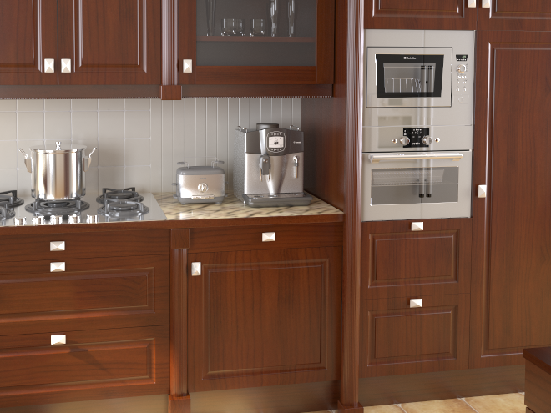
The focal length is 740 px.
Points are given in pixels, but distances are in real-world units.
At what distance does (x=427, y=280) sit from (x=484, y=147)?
59 cm

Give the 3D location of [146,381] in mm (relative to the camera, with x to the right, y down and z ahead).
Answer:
(-492, 660, 2883)

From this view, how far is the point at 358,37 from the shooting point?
2.77 metres

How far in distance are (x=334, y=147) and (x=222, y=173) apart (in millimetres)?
472

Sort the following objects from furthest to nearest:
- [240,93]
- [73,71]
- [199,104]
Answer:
[199,104] → [240,93] → [73,71]

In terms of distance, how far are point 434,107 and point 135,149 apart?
130 centimetres

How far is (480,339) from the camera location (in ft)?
10.6

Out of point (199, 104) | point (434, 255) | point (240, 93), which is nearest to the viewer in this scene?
point (240, 93)

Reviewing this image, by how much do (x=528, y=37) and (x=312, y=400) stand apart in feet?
5.61

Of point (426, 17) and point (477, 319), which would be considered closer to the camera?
point (426, 17)

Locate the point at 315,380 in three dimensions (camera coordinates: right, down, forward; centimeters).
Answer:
(16, 68, 306)

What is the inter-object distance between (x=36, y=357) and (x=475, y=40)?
2099mm

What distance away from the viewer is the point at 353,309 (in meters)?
2.97

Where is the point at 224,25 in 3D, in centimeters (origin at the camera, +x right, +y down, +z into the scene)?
(-20, -70, 282)

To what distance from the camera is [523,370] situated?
334 cm

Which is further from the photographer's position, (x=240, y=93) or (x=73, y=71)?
(x=240, y=93)

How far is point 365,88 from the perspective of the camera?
9.52 feet

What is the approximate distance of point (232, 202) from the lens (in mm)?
3110

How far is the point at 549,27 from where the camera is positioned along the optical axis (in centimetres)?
306

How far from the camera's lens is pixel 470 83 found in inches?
119

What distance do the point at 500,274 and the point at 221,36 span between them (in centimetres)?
152

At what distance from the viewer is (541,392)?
5.27ft

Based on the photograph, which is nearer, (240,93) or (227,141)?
(240,93)
